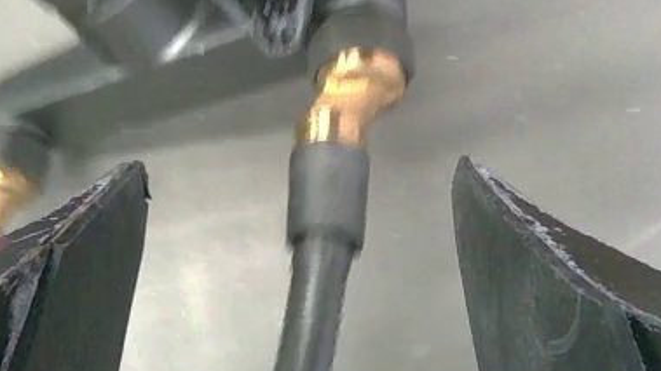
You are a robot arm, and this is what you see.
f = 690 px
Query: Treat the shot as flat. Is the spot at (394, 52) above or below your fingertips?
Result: Above.
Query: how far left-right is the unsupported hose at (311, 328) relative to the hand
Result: Right: 0.002 m.
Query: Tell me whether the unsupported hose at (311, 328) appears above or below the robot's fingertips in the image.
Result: Below.
